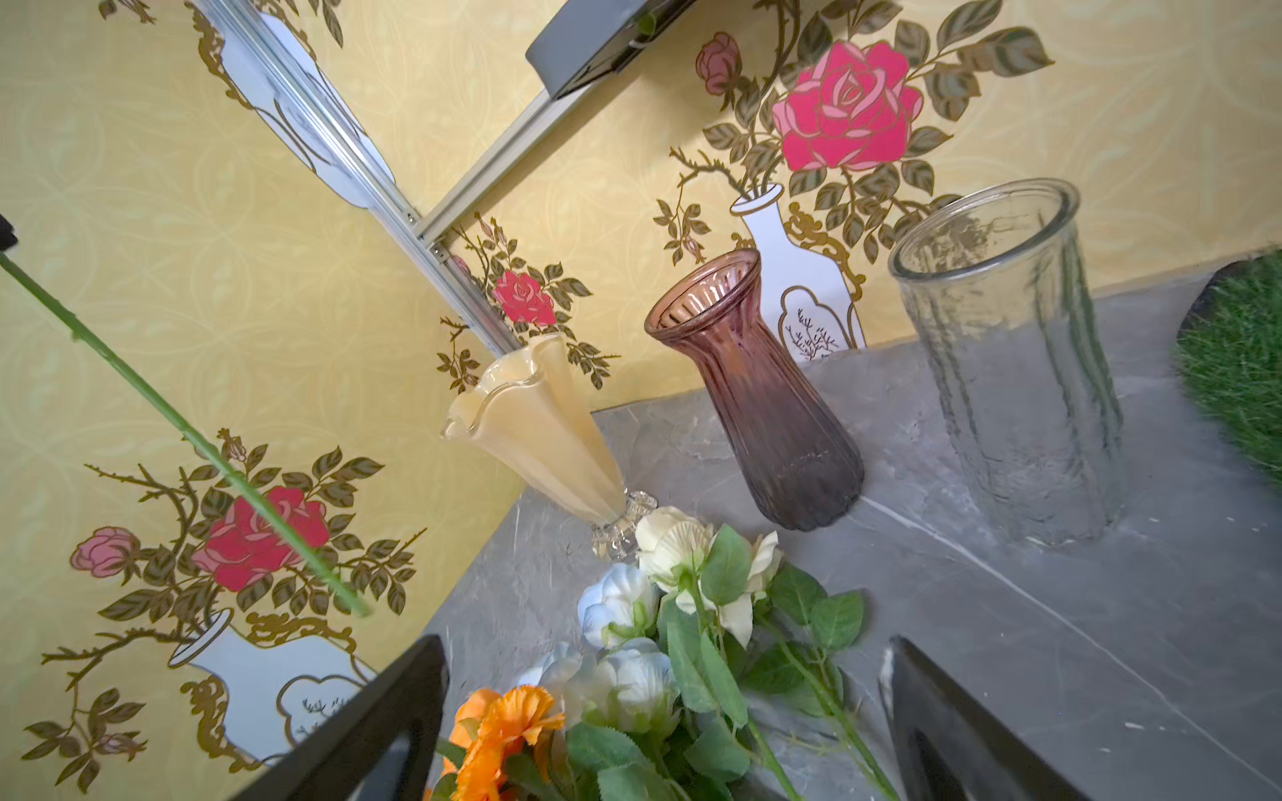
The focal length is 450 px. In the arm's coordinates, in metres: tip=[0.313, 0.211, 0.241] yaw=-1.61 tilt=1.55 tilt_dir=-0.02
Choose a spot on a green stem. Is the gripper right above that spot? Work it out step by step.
Green stem: pixel (768, 755)
Spot straight below the gripper: below the image
Error right in the image: about -0.063 m
Error up in the image: about 0.095 m
Image right, in the arm's axes = (cos(yaw), sin(yaw)) = (cos(-1.61), sin(-1.61)) = (-0.039, -0.999)
Image up, in the arm's axes = (-sin(yaw), cos(yaw)) = (0.999, -0.039)
Move = error right * image right + error up * image up = -0.063 * (-0.039, -0.999) + 0.095 * (0.999, -0.039) = (0.097, 0.059) m
Target = tip + move = (0.313, 0.211) + (0.097, 0.059) = (0.410, 0.270) m
Length of the move = sqrt(0.097^2 + 0.059^2) = 0.114 m
Lined up (within 0.02 m)? 0.114 >= 0.02, so no
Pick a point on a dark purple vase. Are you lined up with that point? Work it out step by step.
Dark purple vase: pixel (790, 440)
Spot straight below the gripper: below the image
Error right in the image: about 0.034 m
Error up in the image: about 0.238 m
Image right, in the arm's axes = (cos(yaw), sin(yaw)) = (cos(-1.61), sin(-1.61)) = (-0.039, -0.999)
Image up, in the arm's axes = (-sin(yaw), cos(yaw)) = (0.999, -0.039)
Move = error right * image right + error up * image up = 0.034 * (-0.039, -0.999) + 0.238 * (0.999, -0.039) = (0.236, -0.043) m
Target = tip + move = (0.313, 0.211) + (0.236, -0.043) = (0.549, 0.168) m
Length of the move = sqrt(0.236^2 + (-0.043)^2) = 0.240 m
Lined up (within 0.02 m)? 0.240 >= 0.02, so no
